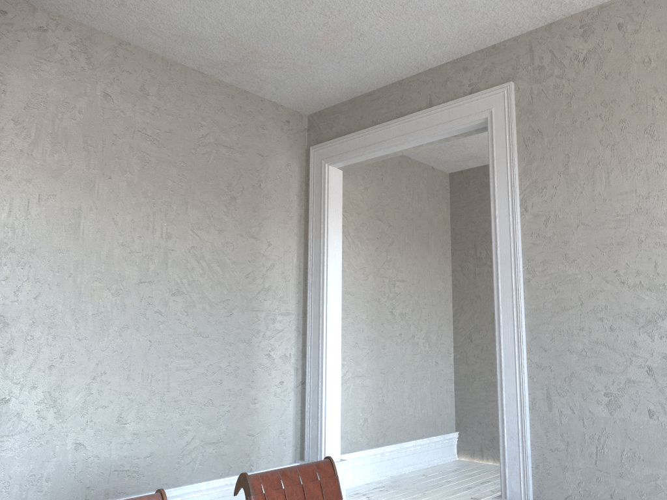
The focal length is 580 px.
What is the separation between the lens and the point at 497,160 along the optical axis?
3.85m

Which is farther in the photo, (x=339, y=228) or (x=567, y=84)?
(x=339, y=228)

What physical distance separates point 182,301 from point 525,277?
2.35 meters

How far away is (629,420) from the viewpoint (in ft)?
10.3

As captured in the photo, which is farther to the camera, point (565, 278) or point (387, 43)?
point (387, 43)

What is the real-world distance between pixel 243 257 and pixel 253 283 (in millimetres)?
223

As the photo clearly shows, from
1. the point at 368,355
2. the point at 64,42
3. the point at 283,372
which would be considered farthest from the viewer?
the point at 368,355

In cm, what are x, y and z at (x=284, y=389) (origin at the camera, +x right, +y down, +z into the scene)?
(-60, 114, 470)

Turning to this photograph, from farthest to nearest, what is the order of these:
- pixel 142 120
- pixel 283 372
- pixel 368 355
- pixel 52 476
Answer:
1. pixel 368 355
2. pixel 283 372
3. pixel 142 120
4. pixel 52 476

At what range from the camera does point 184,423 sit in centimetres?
400

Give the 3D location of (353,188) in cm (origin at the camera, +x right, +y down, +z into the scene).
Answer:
(-5, -60, 562)

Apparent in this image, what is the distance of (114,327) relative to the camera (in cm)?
371

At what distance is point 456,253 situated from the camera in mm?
6757

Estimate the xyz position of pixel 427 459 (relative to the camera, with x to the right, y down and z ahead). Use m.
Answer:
(0.72, 2.19, 6.01)

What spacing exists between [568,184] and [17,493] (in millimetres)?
3640

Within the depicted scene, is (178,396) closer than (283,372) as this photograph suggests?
Yes

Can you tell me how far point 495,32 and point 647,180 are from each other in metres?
1.43

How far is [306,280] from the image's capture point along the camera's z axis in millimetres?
4981

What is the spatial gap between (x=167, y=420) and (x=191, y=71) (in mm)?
2549

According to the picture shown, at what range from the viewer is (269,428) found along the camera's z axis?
4.55m

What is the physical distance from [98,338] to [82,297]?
277mm

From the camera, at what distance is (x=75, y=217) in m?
3.60

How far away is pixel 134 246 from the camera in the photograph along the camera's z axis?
387 cm
